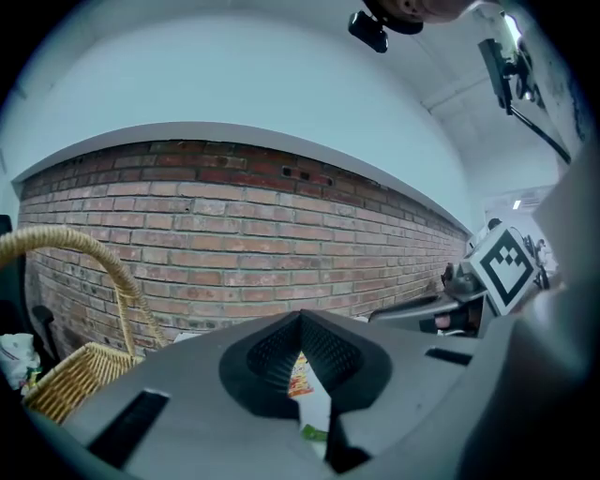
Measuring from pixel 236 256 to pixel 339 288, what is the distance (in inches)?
17.52

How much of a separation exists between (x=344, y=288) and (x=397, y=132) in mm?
926

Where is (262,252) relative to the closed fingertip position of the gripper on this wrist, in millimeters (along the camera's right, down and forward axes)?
(-135, -13, 380)

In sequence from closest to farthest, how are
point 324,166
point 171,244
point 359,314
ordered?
point 171,244 < point 324,166 < point 359,314

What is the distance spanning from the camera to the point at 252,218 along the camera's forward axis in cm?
47.9

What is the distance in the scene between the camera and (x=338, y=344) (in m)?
0.06

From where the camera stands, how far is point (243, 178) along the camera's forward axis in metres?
0.47

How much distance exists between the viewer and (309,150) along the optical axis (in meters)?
0.46

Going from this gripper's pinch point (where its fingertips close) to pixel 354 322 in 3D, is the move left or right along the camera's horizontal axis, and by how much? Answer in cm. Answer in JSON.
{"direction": "right", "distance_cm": 2.8}

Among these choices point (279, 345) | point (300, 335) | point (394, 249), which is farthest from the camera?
point (394, 249)

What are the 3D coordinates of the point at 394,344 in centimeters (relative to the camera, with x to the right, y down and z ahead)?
(4.4, 4.8, 5.0)

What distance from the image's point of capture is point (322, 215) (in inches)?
22.54

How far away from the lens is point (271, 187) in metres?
0.50

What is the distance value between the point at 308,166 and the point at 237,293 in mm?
568

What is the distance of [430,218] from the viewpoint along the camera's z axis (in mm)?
959

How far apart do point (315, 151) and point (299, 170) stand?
0.341ft

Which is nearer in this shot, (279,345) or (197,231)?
(279,345)

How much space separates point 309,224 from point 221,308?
0.45 metres

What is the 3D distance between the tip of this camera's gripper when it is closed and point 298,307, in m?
0.47

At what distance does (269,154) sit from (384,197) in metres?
0.65

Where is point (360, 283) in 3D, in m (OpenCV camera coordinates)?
(0.298, 0.206, 0.640)

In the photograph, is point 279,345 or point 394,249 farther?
point 394,249

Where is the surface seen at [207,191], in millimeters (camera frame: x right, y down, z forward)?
(-313, -170, 424)

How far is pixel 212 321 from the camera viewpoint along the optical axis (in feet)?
1.37

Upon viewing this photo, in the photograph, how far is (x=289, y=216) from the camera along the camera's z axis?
1.716ft

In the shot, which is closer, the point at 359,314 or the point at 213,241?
the point at 213,241

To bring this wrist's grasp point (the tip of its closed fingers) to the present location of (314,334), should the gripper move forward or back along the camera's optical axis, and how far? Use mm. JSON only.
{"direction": "back", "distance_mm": 24}
